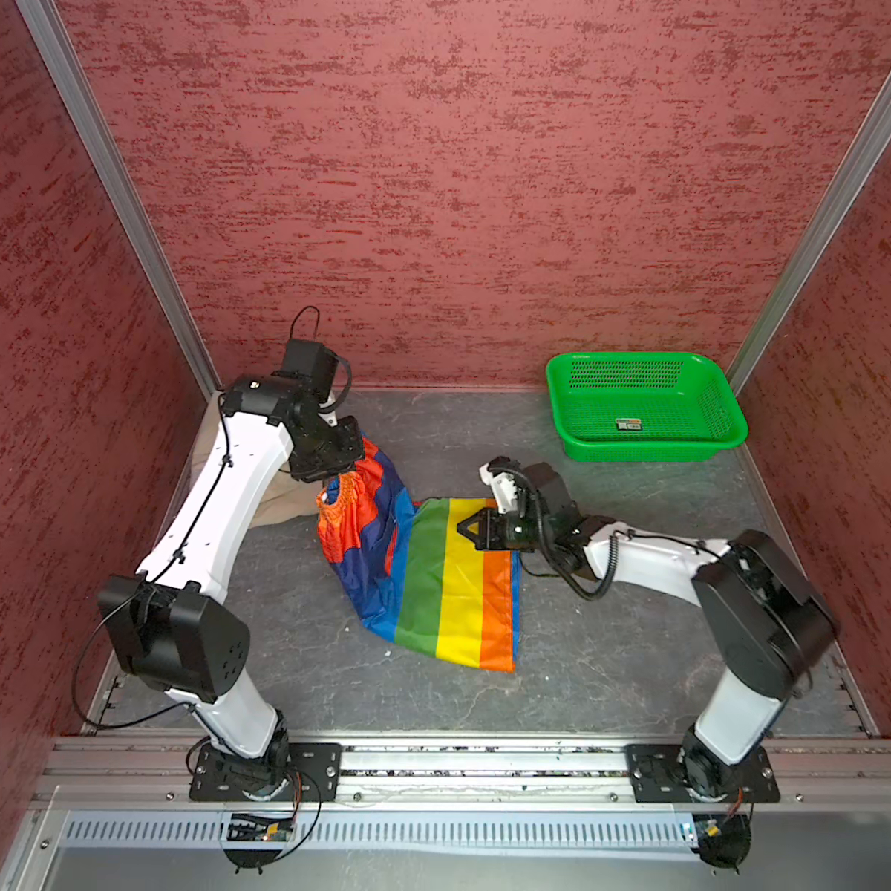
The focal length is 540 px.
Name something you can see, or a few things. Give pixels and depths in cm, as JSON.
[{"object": "green plastic basket", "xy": [674, 408], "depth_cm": 121.2}]
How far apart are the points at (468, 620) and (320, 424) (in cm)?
42.0
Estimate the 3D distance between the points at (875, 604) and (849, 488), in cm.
18.6
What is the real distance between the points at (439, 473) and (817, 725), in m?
0.736
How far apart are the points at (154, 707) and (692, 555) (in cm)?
78.9
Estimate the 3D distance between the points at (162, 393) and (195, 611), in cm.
77.1
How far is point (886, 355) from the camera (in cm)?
83.4
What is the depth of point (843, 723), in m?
0.810
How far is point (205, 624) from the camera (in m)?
0.425
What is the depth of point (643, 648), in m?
0.873
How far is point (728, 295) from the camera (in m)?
1.084
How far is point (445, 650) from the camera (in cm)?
82.7
